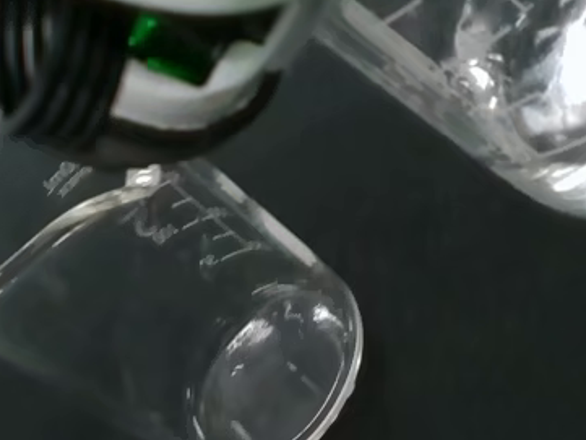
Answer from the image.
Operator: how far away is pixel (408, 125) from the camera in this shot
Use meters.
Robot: Around 0.294 metres.
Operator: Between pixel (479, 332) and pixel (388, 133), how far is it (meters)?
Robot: They're about 0.081 metres apart.
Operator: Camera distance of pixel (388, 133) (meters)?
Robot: Close to 0.298 metres.
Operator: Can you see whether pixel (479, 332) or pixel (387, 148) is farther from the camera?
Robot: Pixel (387, 148) is farther.
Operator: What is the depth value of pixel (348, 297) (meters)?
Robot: I'd estimate 0.269 metres.
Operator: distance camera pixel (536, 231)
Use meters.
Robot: Pixel (536, 231) sits about 0.245 metres away.
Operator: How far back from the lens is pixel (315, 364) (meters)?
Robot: The depth is 0.263 metres.
